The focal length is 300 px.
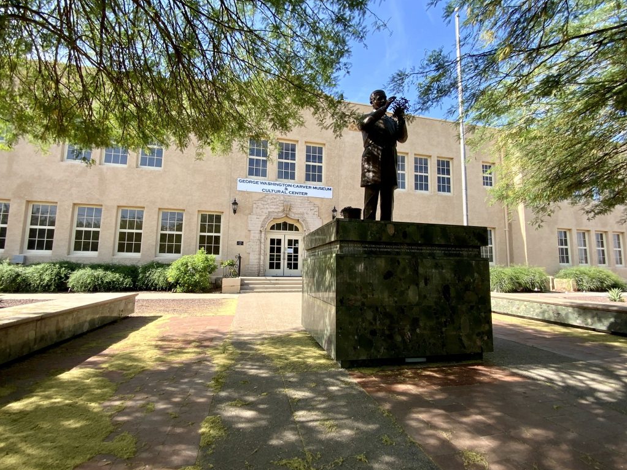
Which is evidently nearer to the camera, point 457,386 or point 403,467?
point 403,467

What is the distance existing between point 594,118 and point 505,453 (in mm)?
6970

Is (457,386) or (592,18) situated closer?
(457,386)

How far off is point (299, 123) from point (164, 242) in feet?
36.7

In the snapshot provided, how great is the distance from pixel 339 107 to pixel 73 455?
5.58m

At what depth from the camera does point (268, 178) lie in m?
15.8

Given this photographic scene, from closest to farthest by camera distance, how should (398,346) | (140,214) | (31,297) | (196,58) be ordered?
(398,346) < (196,58) < (31,297) < (140,214)

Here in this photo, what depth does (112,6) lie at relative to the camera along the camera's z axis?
362cm

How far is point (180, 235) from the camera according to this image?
1477cm

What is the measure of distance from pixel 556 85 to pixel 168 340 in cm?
769

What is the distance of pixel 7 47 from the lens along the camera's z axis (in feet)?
13.5

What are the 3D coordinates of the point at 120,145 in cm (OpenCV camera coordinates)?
(-377, -175, 581)

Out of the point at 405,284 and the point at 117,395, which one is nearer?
the point at 117,395

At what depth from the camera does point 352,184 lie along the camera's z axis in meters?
16.8

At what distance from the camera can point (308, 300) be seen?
5.17m

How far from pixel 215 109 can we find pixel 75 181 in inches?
513

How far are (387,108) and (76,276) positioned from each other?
13.2m

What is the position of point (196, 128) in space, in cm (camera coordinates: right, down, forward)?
(-214, -195, 543)

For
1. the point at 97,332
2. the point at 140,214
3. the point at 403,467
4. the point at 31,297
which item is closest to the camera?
the point at 403,467

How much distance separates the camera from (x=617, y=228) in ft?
66.4

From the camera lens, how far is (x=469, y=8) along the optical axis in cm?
441

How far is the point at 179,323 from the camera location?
617cm

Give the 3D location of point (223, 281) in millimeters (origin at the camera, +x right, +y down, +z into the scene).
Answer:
(-3803, 1950, 12612)
